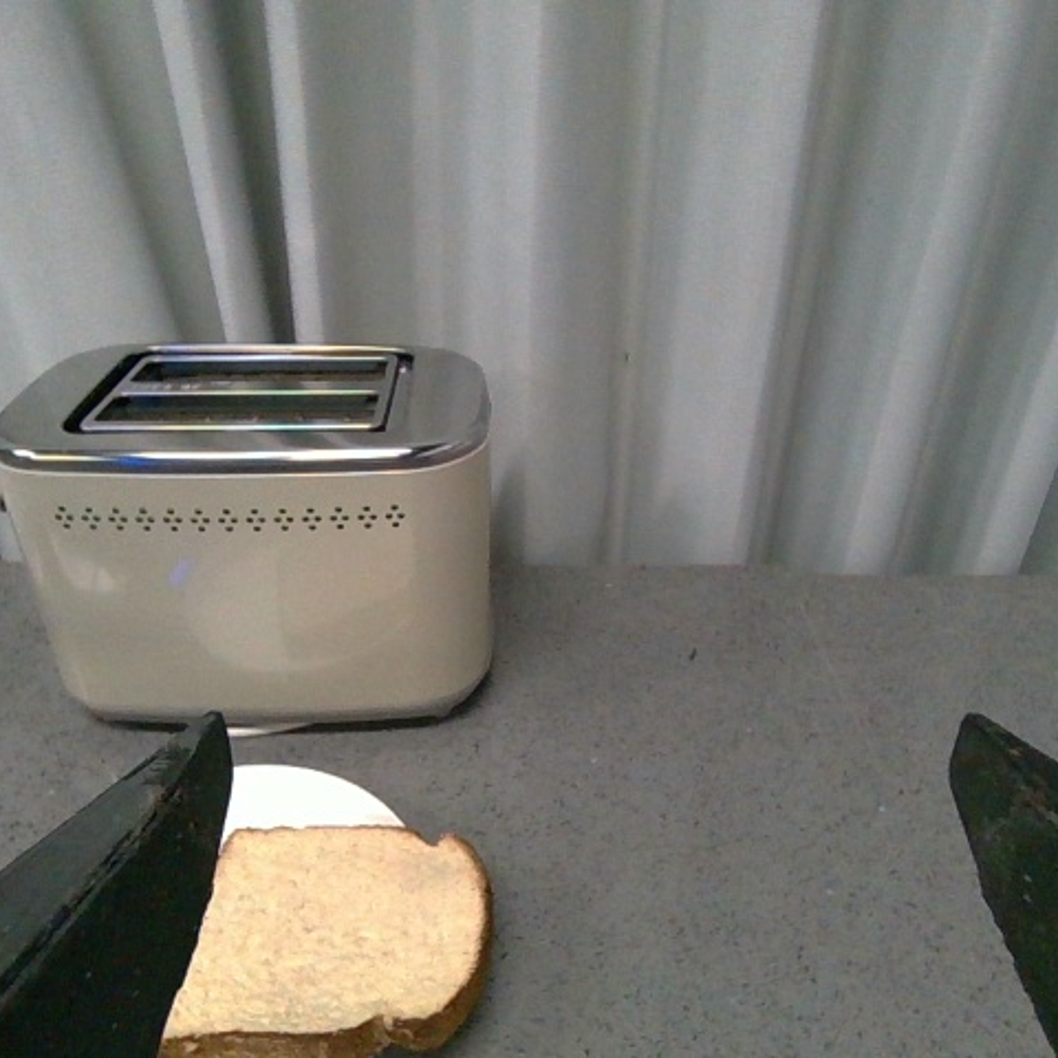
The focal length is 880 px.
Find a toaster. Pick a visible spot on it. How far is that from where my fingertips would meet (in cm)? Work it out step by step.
Where the fingertips would meet: at (570, 737), depth ≈ 10.0 cm
Toaster: at (252, 523), depth ≈ 42.6 cm
Forward = object depth - fingertip depth = 42.6 - 10.0 = 32.6 cm
Right of the fingertips ≈ -12.9 cm
Down from the fingertips ≈ -3.1 cm
Straight-line distance = √(forward² + right² + down²) = √(32.6² + (-12.9)² + (-3.1)²) = 35.2 cm
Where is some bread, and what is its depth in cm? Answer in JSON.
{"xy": [347, 935], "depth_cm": 36.6}
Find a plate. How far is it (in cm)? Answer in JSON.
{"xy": [272, 794], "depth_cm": 45.0}
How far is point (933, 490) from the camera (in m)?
0.671
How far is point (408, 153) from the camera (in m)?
0.584
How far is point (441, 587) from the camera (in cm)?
46.1
